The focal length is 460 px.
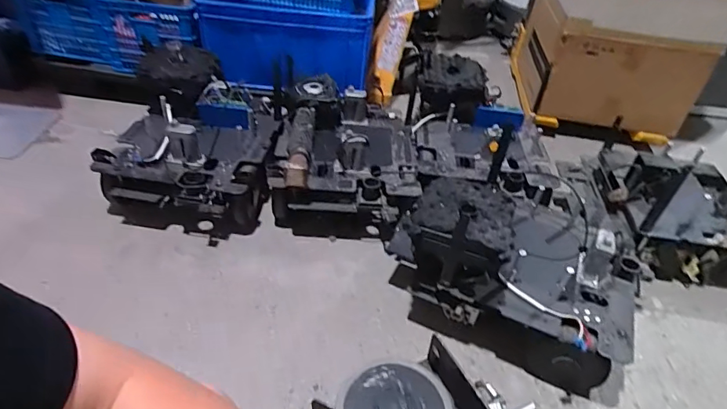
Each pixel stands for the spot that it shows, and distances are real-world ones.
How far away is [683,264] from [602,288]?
1.360 ft

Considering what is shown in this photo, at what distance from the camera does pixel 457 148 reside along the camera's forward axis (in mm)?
1472

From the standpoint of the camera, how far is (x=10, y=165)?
1361 millimetres

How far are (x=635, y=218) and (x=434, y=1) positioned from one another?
126.7 cm

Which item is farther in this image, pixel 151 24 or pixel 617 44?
pixel 617 44

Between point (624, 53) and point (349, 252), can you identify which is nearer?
point (349, 252)

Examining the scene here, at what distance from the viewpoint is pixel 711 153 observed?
2203 millimetres

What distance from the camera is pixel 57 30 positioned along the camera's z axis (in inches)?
58.71

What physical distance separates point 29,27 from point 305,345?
1.41 metres

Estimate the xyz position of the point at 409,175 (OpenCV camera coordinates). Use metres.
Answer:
(0.133, -0.084, 1.332)

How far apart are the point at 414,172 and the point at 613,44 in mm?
966

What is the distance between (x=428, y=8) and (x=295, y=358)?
164.2cm

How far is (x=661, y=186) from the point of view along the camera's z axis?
1.30 meters

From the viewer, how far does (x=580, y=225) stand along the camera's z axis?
1.18 meters

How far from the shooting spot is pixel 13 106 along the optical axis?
4.862ft

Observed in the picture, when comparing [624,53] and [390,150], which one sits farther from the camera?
[624,53]

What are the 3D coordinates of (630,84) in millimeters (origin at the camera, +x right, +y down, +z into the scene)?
(1007, -452, 1719)

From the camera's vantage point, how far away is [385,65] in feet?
6.52

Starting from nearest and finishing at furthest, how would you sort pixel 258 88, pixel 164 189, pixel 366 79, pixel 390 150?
pixel 164 189 < pixel 390 150 < pixel 258 88 < pixel 366 79

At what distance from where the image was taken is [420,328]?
1091mm

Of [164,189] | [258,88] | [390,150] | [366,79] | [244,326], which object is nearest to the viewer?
[244,326]

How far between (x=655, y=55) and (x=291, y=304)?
1541mm

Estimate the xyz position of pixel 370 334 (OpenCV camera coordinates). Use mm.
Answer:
(16, 305, 1068)
